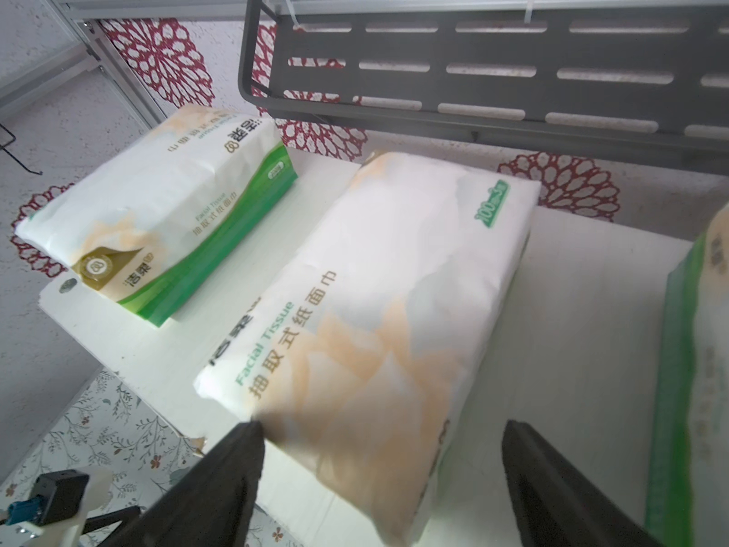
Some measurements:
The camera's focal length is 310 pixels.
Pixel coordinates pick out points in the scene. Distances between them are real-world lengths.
Prompt: how far away is pixel column 375, row 480 from pixel column 339, row 471
Response: Estimated: 0.010 meters.

Prompt: Compare the depth of pixel column 669, row 457 and pixel column 122, row 116; which is closer to the camera?
Response: Should be pixel column 669, row 457.

Prompt: is pixel column 38, row 227 closer than 0.3 meters to the camera
Response: Yes

Prompt: So how far is pixel column 38, row 227 from pixel column 122, row 116?
Response: About 0.587 meters.

Prompt: Pixel column 35, row 178 is how far from the camera?
Response: About 0.537 meters.

Prompt: Pixel column 141, row 84: how much farther than pixel column 375, row 480?
Response: 0.520 meters behind.

Prompt: How far apart are pixel column 35, row 178 and pixel column 669, row 457 in real space, point to point?
Response: Roughly 0.810 meters in a straight line.

